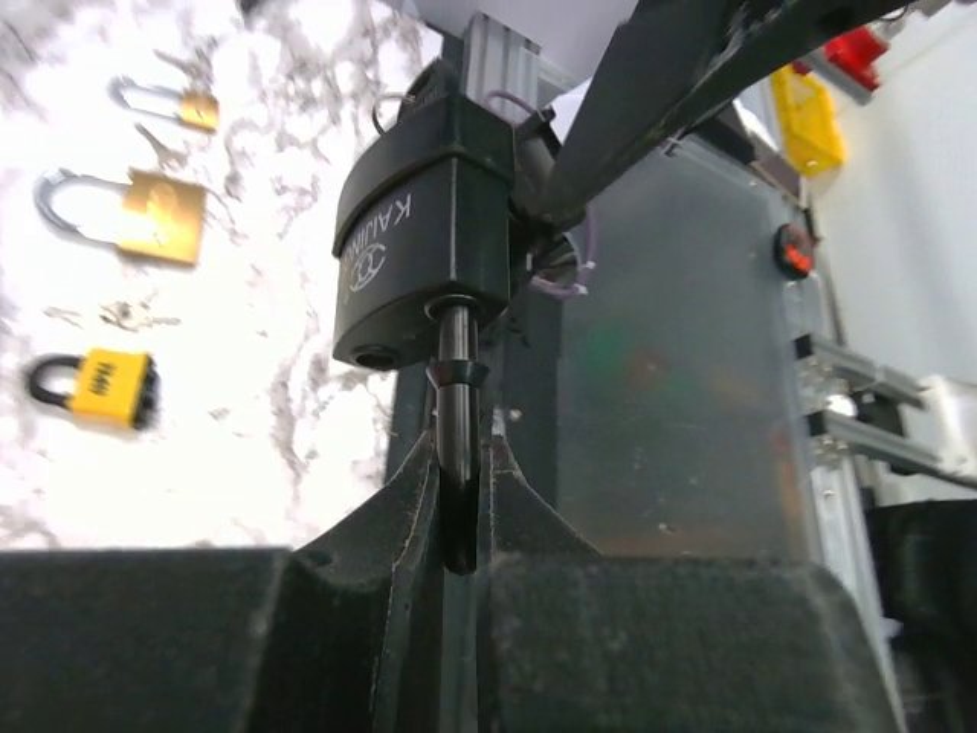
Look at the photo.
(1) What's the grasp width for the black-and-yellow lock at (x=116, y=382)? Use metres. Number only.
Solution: 0.044
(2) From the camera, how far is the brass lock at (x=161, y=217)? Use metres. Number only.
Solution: 0.423
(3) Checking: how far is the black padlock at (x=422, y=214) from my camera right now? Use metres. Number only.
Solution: 0.125
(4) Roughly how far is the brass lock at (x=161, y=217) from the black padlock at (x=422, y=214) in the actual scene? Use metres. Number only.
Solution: 0.380
